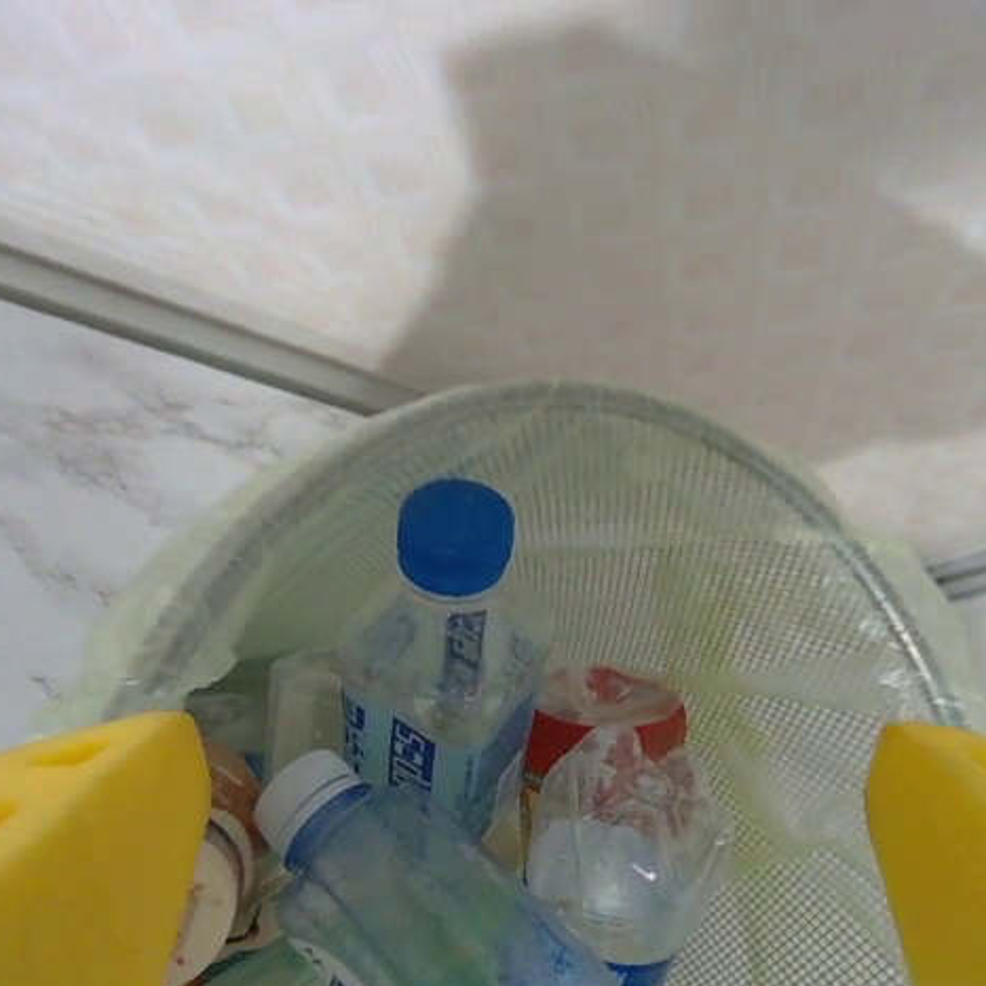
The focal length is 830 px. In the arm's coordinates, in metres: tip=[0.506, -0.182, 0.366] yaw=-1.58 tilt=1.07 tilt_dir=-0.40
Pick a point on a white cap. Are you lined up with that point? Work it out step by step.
White cap: pixel (317, 775)
Spot straight below the gripper: (90, 841)
Error right in the picture ≈ 0.037 m
Error up in the picture ≈ 0.015 m
Picture right, in the arm's axes = (cos(yaw), sin(yaw)) = (cos(-1.58), sin(-1.58)) = (-0.009, -1.000)
Picture up, in the arm's axes = (-sin(yaw), cos(yaw)) = (1.000, -0.009)
Move = error right * picture right + error up * picture up = 0.037 * (-0.009, -1.000) + 0.015 * (1.000, -0.009) = (0.015, -0.037) m
Goal = tip + move = (0.506, -0.182) + (0.015, -0.037) = (0.521, -0.219) m
Distance to move = sqrt(0.015^2 + (-0.037)^2) = 0.040 m
Lined up (within 0.02 m)? 0.040 >= 0.02, so no
